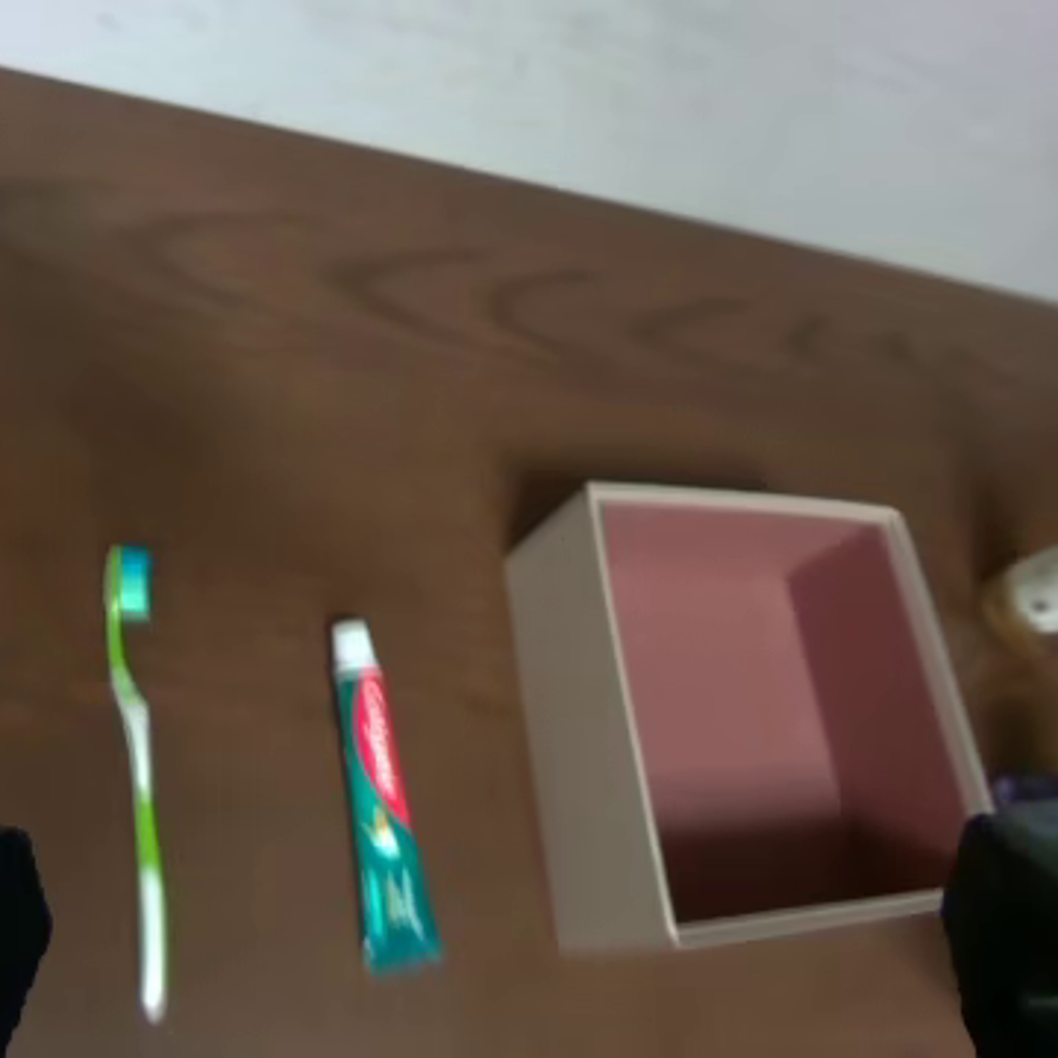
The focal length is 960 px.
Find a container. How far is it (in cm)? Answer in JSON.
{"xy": [762, 789], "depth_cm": 51.3}
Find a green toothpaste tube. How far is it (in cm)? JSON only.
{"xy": [401, 944], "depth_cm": 40.0}
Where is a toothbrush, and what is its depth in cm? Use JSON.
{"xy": [127, 562], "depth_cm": 41.9}
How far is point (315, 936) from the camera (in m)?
0.395
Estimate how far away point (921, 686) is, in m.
0.480
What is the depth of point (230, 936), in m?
0.382
